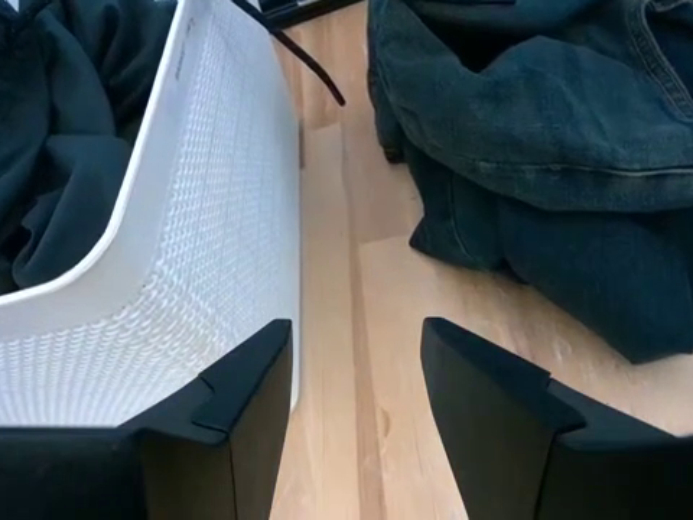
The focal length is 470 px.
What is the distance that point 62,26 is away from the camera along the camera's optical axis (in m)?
0.269

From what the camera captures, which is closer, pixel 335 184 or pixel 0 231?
pixel 0 231

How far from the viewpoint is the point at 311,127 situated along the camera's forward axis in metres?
0.508

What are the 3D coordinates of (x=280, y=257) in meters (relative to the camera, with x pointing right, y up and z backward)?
(-0.050, 0.002, -0.346)

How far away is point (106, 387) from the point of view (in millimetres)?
225

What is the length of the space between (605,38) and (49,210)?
1.192ft

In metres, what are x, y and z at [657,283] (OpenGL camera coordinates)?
(0.163, -0.013, -0.257)

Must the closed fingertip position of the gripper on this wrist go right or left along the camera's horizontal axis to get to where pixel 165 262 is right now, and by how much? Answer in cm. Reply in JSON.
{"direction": "left", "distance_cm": 7.3}

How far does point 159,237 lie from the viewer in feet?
0.580

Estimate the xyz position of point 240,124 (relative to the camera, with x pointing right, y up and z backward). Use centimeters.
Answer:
(-6.9, 8.7, -29.8)

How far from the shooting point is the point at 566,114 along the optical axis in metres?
0.263

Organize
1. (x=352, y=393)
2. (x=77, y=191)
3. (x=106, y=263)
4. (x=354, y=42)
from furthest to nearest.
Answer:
(x=354, y=42), (x=352, y=393), (x=77, y=191), (x=106, y=263)

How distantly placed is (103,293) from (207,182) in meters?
0.091

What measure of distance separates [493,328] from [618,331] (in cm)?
8.0

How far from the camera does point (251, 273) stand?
27.6cm

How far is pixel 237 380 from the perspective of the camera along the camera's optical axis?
7.1 cm

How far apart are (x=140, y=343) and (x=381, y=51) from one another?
250 millimetres

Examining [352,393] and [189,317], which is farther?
[352,393]

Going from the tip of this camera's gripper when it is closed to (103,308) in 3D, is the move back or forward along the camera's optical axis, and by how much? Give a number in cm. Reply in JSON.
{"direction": "forward", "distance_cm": 5.3}

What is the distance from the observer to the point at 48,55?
0.269m

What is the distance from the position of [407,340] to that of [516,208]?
11.7 centimetres

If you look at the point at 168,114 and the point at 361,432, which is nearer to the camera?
the point at 168,114

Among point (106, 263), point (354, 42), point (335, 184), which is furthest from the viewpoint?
point (354, 42)

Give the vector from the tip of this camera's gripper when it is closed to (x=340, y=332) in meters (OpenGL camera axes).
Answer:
(-0.007, -0.036, -0.248)

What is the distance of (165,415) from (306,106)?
0.512 metres

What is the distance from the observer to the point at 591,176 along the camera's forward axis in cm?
25.7

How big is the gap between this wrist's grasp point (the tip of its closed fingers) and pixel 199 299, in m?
0.117
